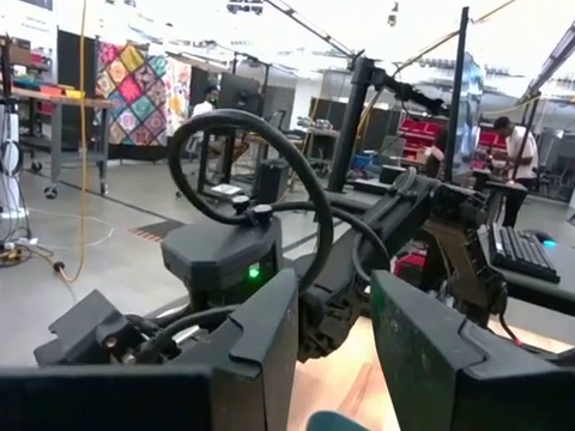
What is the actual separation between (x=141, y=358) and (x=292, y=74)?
6024 millimetres

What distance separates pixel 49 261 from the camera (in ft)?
8.564

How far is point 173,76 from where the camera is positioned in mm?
6128

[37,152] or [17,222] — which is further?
[37,152]

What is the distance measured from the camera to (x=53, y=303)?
2.153 metres

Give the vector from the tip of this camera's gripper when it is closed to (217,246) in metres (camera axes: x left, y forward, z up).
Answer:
(0.058, 0.136, 0.001)

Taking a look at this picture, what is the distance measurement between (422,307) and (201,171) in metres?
4.689

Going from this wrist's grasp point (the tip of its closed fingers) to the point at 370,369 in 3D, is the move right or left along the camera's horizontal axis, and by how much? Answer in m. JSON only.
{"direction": "right", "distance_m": 0.112}

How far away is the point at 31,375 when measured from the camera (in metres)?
0.035

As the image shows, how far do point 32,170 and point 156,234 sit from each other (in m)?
2.255

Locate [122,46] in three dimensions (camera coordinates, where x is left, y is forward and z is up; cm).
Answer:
(233.3, 556.9, 240.4)

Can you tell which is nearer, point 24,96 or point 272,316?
point 272,316

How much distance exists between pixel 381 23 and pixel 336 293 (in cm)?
534.8

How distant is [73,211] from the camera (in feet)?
11.853

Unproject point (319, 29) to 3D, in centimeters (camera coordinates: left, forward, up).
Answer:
(-42.6, 516.7, 248.4)

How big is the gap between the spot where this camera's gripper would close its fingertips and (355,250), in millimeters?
251

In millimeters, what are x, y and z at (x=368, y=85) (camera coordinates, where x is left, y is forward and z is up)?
(-237, 1128, 379)

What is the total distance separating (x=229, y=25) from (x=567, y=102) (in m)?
4.930

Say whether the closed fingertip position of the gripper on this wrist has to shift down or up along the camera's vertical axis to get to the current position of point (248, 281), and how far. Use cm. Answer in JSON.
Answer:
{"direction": "down", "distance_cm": 2.2}

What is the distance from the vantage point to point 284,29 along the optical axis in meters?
5.618

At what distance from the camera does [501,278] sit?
61.8 centimetres

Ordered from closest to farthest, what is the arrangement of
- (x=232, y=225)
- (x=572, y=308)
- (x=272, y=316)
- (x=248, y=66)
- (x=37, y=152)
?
(x=272, y=316) → (x=232, y=225) → (x=572, y=308) → (x=37, y=152) → (x=248, y=66)

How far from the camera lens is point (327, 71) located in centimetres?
570.6

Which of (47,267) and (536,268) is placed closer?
(536,268)

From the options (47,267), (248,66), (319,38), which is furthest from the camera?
(248,66)

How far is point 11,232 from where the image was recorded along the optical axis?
2893mm

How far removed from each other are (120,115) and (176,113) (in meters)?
0.910
